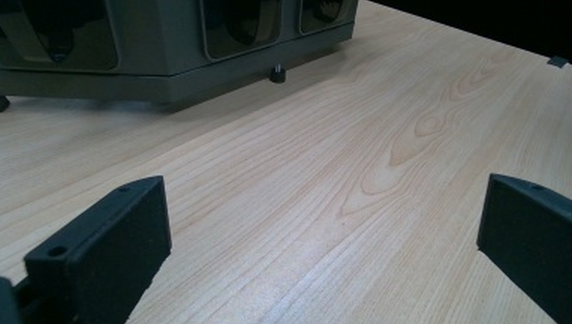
Along the viewing direction, how far away is the spot at pixel x=343, y=182, in centimeters? A rough figure will do. Digits only. 22
Of the spot at pixel x=526, y=135 and the spot at pixel x=282, y=143, which one is farther from the camera? spot at pixel x=526, y=135
What's the z-distance of the spot at pixel x=484, y=114 from the camera, in centimeters? A rough figure will do. Digits only. 34
Who is nearer to the camera, the spot at pixel x=252, y=42 or the spot at pixel x=36, y=158? spot at pixel x=36, y=158
Estimate the camera's range to the spot at pixel x=92, y=30. I need it in centimeters. A rough figure will do. Digits only. 20
The spot at pixel x=484, y=114 to the spot at pixel x=282, y=143, how far, in centimeters? A rough figure will do. Digits only. 24
